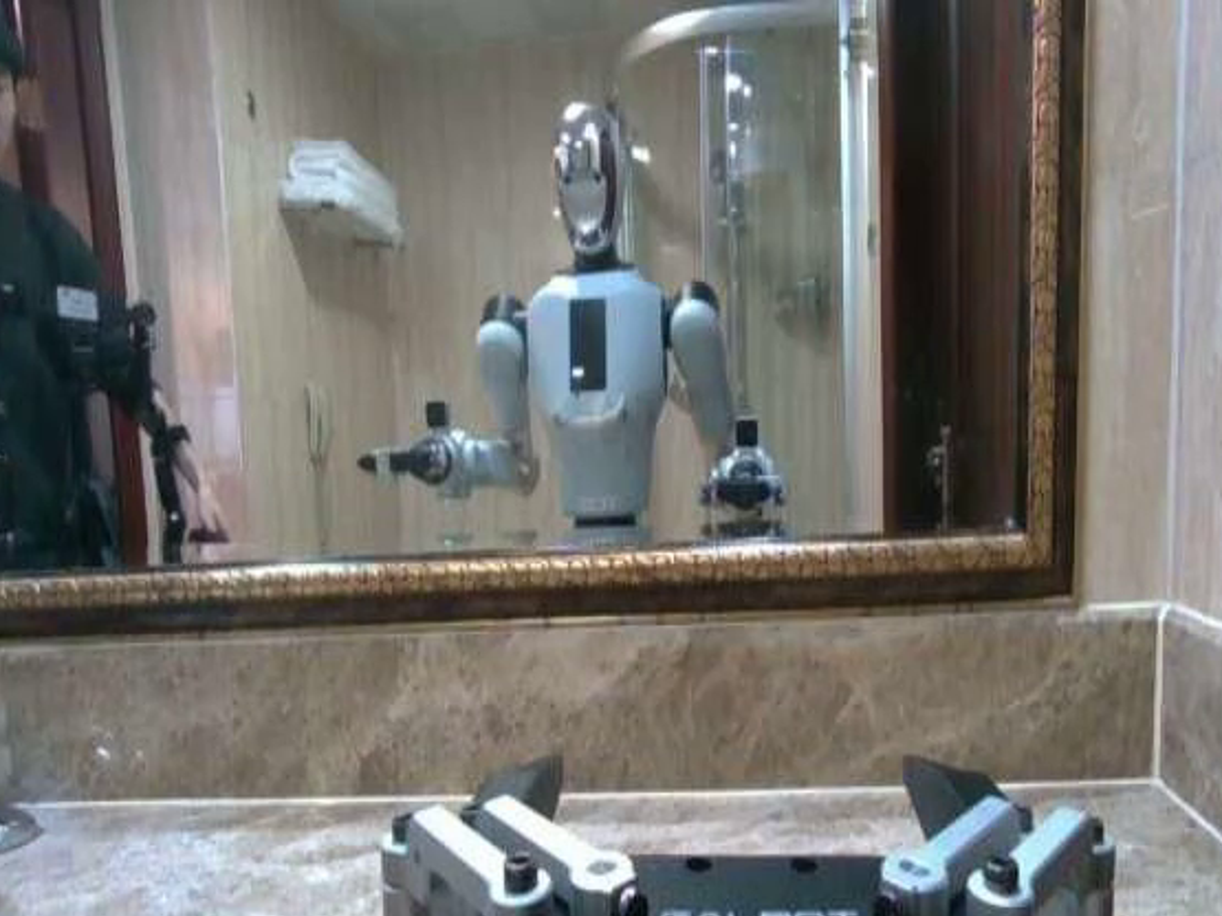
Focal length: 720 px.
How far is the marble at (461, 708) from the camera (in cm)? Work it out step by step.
Actual size ≈ 107.1 cm
Edges: (8, 720), (1152, 692)
Size in the image = √((1152 − 8)² + (720 − 692)²) = 1144 px
Distance from the camera = focal length × actual size ÷ size in the image = 720 × 107.1 ÷ 1144 = 67.4 cm
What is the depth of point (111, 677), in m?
0.709
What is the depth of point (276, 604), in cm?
67.7
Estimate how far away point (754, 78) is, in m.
2.435
